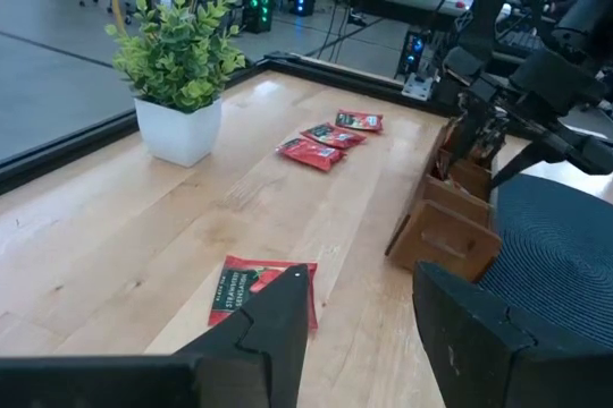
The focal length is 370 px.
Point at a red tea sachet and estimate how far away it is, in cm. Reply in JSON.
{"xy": [358, 120], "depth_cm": 60.1}
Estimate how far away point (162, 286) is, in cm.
27.8
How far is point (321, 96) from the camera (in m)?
0.681
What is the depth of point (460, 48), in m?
0.361
